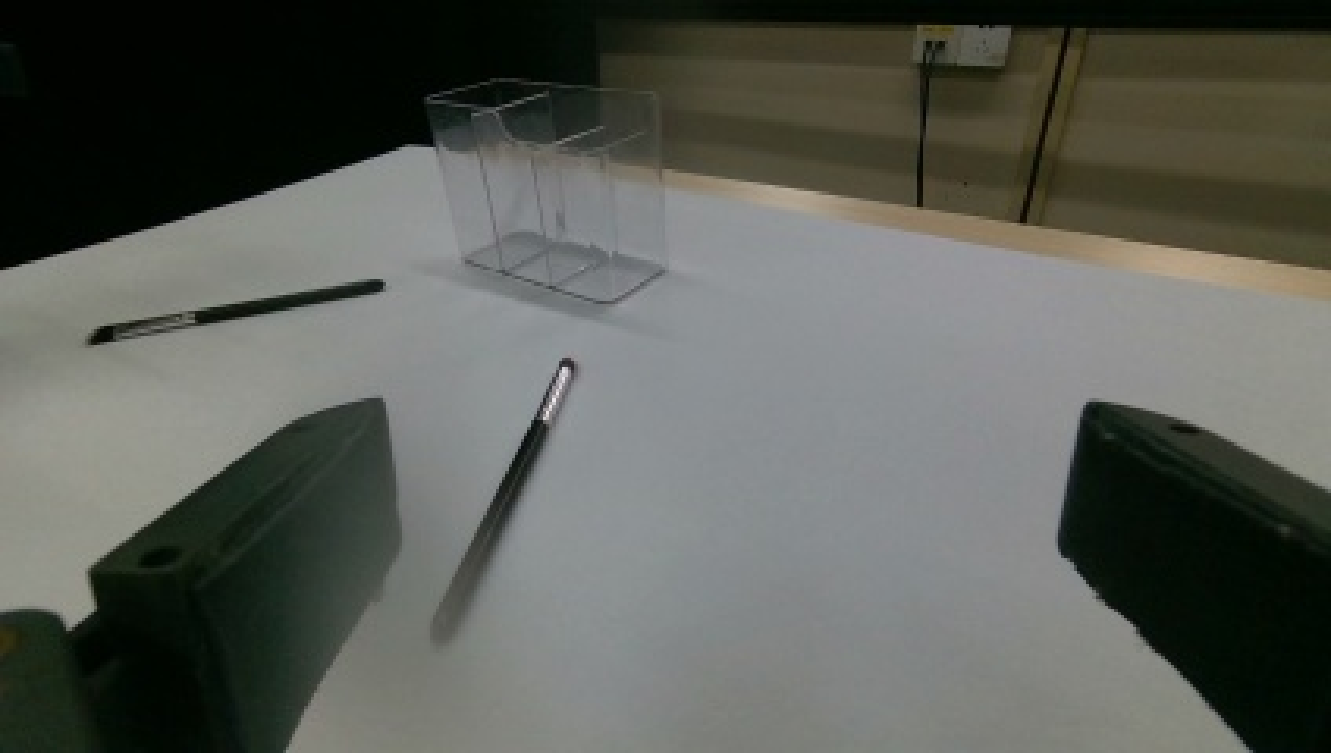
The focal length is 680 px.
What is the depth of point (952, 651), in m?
0.19
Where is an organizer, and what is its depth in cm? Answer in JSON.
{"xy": [547, 149], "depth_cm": 34.1}
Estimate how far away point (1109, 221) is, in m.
1.35
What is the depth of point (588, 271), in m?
0.37
